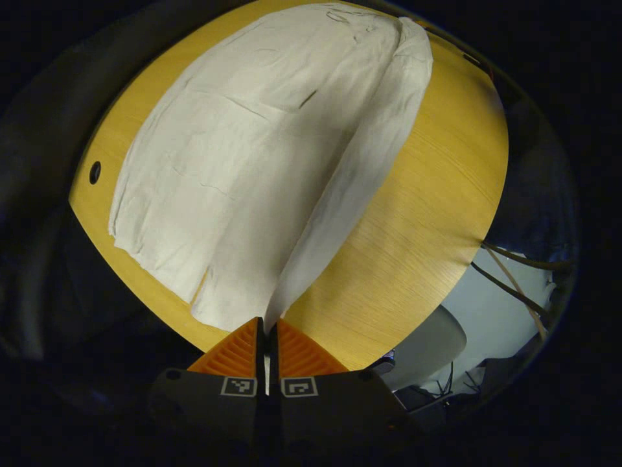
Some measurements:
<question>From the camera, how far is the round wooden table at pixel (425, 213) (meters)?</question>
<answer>Approx. 0.19 meters</answer>
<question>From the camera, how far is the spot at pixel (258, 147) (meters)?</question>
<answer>Approx. 0.19 meters</answer>
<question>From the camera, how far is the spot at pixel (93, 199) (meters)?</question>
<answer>Approx. 0.24 meters</answer>
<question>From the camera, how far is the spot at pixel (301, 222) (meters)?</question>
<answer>Approx. 0.19 meters</answer>
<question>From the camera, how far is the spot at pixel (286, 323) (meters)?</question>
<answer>Approx. 0.13 meters</answer>
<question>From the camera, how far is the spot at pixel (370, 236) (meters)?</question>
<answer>Approx. 0.20 meters</answer>
